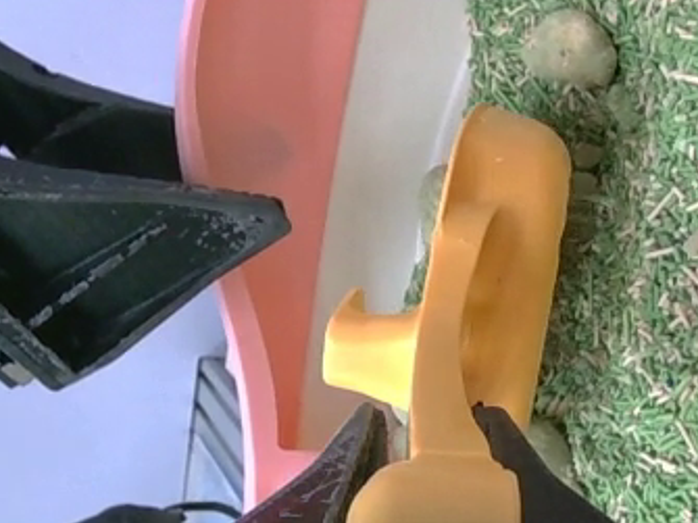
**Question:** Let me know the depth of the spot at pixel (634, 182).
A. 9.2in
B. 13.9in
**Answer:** A

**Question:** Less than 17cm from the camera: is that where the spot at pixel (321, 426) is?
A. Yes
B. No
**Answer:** B

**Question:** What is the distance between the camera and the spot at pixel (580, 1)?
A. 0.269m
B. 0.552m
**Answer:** A

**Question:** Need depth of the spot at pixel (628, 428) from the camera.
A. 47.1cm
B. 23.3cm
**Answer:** B

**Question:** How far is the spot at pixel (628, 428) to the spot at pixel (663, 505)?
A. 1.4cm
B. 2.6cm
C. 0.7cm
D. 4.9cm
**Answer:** B

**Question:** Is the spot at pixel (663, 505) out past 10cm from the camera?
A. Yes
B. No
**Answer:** A

